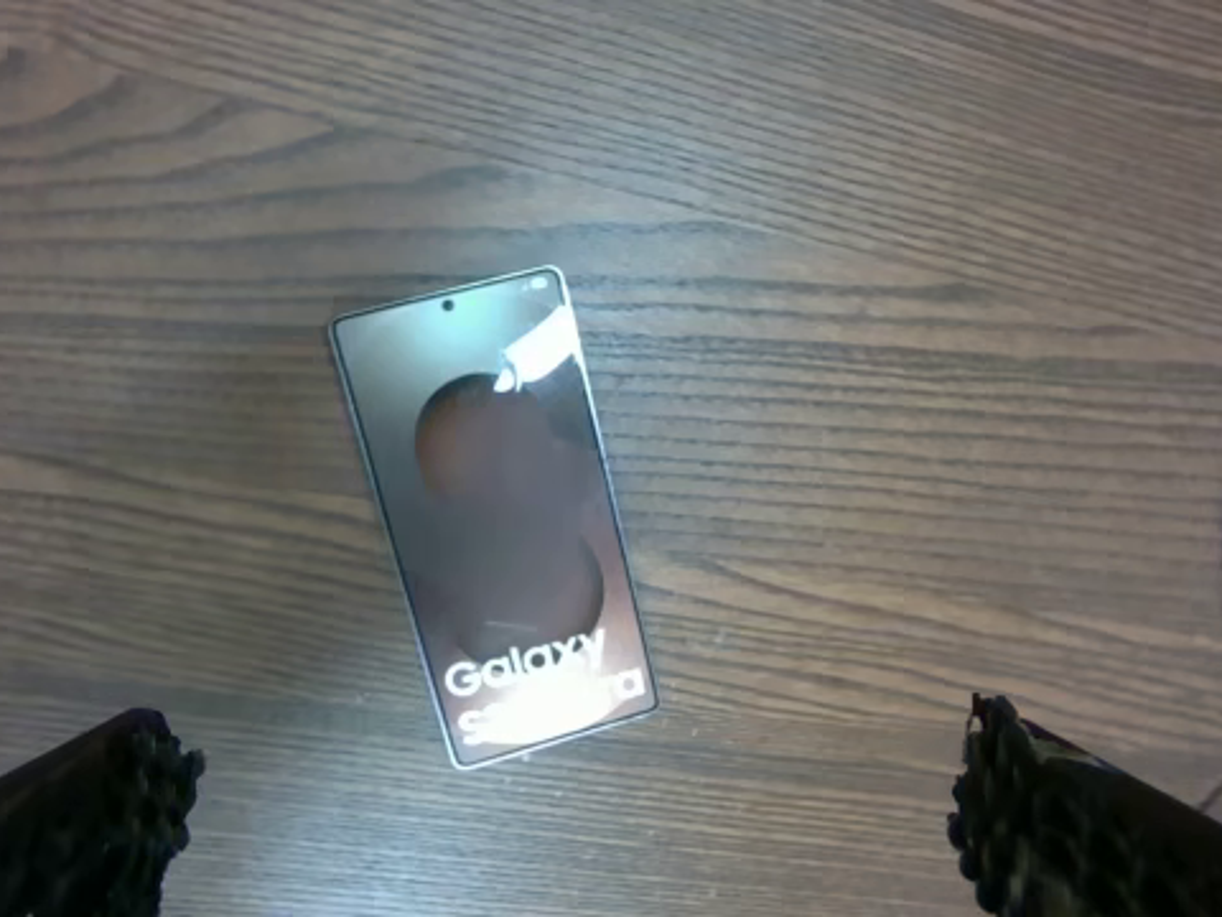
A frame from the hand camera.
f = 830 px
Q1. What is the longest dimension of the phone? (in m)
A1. about 0.162 m

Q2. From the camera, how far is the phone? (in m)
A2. about 0.272 m

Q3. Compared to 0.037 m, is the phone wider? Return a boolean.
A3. true

